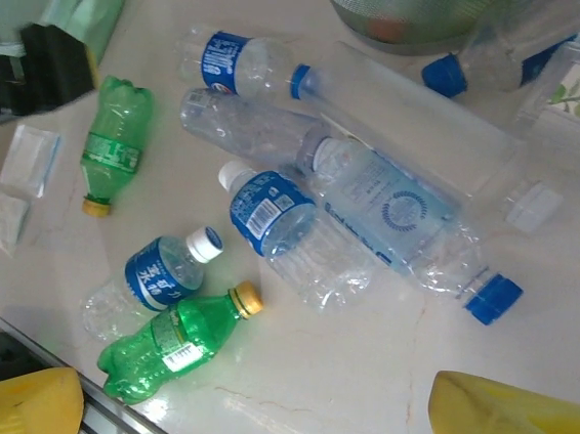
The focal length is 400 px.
> Discarding the one that sits lower in the picture, which of the white bottle cap at (203, 243) or the green bottle at (184, 337) is kept?
The white bottle cap
> For someone looking through this camera's viewfinder, is the green bottle at (184, 337) on their left or right?
Left
